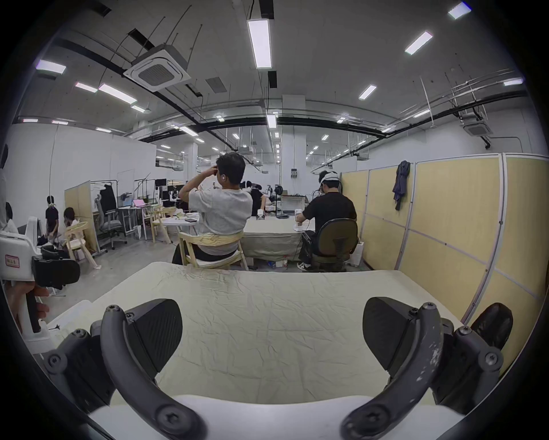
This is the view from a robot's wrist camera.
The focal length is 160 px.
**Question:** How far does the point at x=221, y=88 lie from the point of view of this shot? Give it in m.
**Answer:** 4.83 m

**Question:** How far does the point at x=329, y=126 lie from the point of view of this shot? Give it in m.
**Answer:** 5.39 m

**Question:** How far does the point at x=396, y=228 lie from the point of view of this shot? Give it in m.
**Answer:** 1.46 m

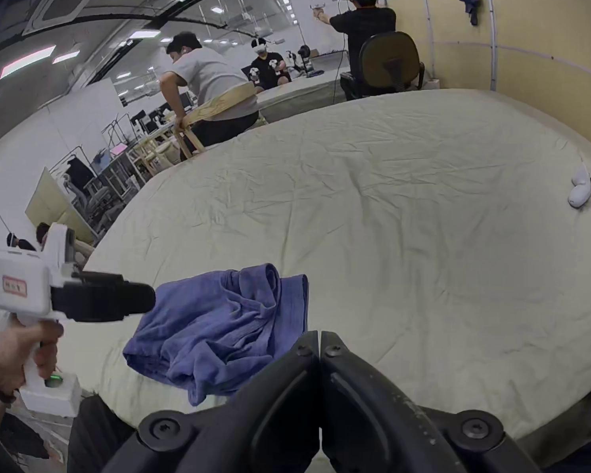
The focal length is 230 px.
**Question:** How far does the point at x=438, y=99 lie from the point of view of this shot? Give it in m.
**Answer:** 0.65 m

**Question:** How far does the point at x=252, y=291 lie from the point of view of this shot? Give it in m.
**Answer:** 0.28 m

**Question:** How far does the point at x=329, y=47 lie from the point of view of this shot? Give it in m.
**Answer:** 4.47 m

